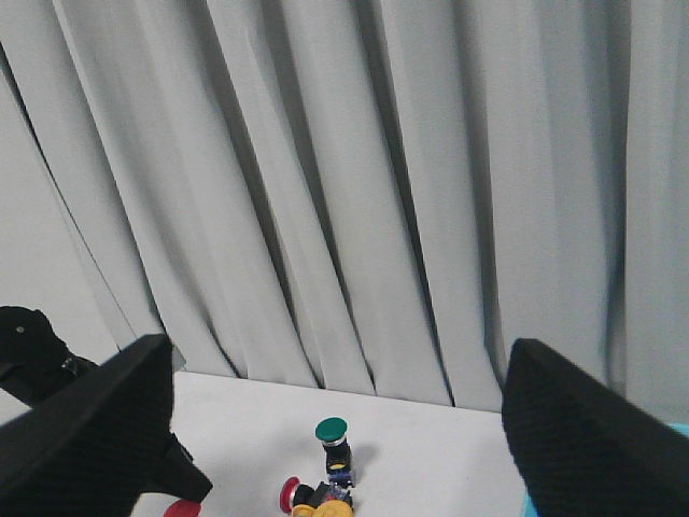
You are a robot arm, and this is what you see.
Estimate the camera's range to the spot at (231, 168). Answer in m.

0.722

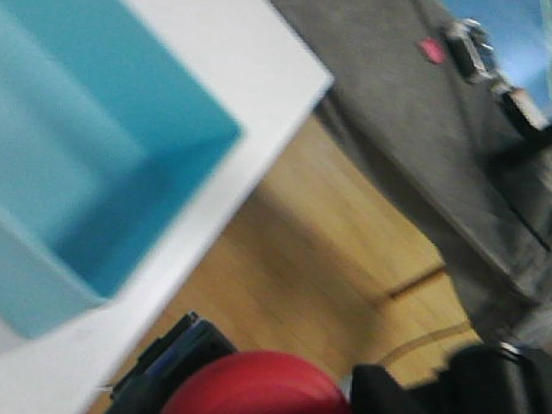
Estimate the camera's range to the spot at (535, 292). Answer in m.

1.085

